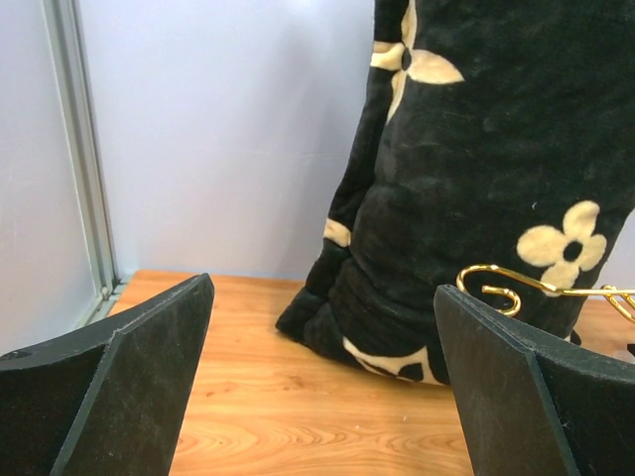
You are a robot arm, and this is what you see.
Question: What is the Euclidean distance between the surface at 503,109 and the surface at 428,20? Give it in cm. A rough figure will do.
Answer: 12 centimeters

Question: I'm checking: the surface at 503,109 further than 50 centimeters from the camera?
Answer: nope

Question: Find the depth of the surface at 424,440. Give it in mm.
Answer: 462 millimeters

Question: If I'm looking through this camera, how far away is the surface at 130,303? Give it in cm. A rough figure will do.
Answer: 61 centimeters

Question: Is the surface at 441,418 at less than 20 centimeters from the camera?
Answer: nope

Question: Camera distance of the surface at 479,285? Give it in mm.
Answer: 405 millimeters

